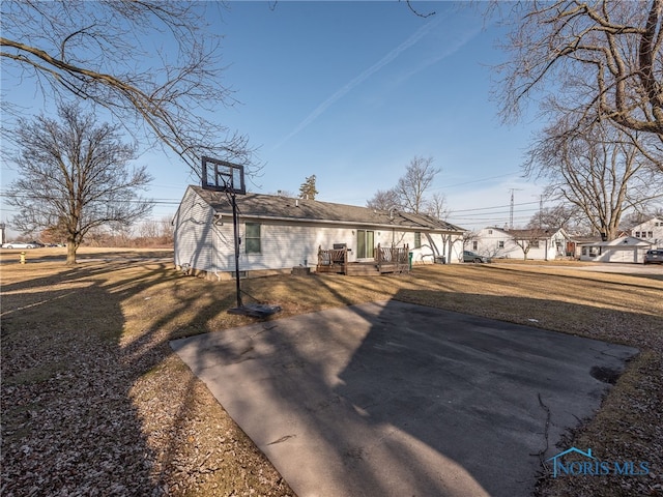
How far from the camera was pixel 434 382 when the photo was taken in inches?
145

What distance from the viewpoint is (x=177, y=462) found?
2.40 metres

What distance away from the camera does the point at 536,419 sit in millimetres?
2893

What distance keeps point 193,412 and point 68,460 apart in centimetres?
100

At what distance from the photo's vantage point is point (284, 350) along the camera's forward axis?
490cm

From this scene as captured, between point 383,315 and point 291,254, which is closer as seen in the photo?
point 383,315

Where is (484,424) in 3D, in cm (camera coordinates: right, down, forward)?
(149, 171, 283)

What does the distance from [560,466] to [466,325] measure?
4.11m

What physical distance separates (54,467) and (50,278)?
56.6 feet

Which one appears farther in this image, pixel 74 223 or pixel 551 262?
pixel 551 262

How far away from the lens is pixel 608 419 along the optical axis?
289 cm

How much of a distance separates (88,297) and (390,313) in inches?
379

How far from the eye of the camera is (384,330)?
5.89 m

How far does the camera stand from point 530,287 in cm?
1191

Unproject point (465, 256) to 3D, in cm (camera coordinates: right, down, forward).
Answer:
(1336, 77, 2888)

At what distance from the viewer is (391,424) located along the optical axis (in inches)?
112

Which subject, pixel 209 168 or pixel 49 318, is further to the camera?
pixel 49 318

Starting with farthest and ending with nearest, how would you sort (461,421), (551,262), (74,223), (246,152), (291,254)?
(551,262) > (74,223) > (291,254) > (246,152) > (461,421)

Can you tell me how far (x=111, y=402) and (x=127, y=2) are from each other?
5.33 metres

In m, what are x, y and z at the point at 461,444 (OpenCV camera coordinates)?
(1.13, 1.71, 2.52)

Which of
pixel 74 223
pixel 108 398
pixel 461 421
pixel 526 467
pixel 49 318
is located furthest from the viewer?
pixel 74 223

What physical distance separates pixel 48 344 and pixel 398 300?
8036 mm

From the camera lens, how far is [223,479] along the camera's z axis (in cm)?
221
